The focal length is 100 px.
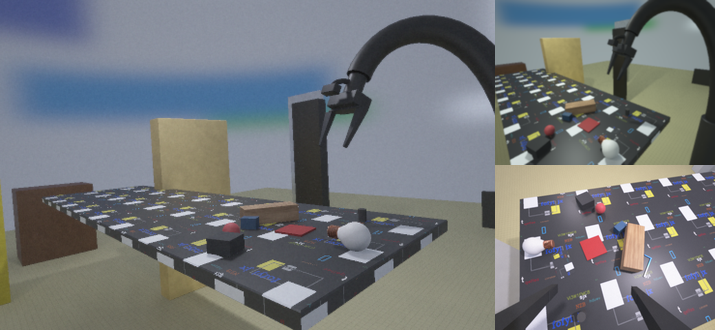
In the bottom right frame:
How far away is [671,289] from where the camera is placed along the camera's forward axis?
32.3 centimetres

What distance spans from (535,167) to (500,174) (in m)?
0.444

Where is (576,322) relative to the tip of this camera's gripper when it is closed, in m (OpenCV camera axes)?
(-0.063, 0.150, 0.149)

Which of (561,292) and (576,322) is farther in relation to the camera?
(561,292)

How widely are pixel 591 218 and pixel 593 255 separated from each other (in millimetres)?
156

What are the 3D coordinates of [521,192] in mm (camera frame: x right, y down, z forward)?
(-1039, -681, 1271)

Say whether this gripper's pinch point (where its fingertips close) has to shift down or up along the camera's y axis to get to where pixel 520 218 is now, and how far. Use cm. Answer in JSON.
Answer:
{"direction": "up", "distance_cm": 15.9}

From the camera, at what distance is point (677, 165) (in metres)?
1.737

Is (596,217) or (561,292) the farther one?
(596,217)

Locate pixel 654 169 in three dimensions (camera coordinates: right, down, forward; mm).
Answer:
(793, -1257, 1647)

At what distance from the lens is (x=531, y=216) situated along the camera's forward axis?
388 mm

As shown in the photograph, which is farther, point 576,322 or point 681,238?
point 681,238

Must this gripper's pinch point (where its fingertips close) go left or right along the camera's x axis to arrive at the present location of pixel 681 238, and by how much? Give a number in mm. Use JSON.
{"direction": "right", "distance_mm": 311}

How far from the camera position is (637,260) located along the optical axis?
30.4 cm

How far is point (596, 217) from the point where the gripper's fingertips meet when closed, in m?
0.331

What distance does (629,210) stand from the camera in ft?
1.418

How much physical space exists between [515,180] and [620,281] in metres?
1.866

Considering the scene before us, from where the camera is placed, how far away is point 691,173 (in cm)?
167.5

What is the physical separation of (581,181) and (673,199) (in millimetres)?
1341

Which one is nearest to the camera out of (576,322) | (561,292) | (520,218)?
(576,322)

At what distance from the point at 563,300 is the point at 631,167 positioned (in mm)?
2015

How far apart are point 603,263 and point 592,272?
0.154ft

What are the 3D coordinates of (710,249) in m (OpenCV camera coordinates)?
(0.402, 0.006, 0.389)

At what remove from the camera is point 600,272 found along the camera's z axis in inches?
12.88

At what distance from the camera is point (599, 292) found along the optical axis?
0.305 metres

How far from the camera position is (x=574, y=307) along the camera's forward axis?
0.286m

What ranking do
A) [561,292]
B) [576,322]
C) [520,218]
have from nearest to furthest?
[576,322] < [561,292] < [520,218]
